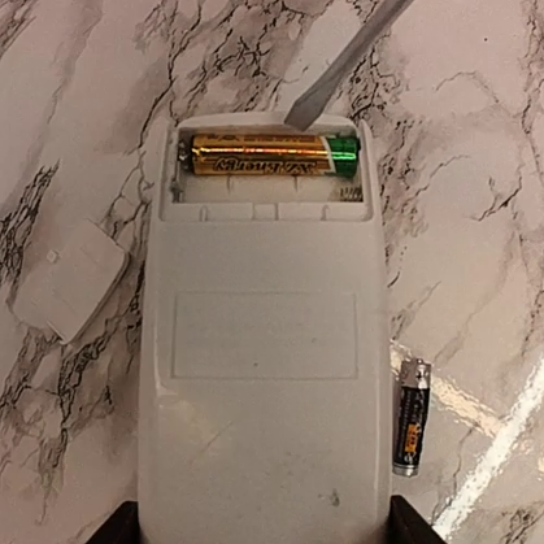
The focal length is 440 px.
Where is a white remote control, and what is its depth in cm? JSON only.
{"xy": [264, 390], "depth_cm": 8.5}
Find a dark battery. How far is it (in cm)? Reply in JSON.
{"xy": [412, 416], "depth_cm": 14.5}
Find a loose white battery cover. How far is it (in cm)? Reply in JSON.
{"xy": [69, 281], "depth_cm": 18.4}
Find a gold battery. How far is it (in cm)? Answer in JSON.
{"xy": [269, 155], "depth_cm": 10.5}
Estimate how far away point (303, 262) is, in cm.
9.2
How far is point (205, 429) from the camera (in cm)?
8.4
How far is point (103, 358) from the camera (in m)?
0.179
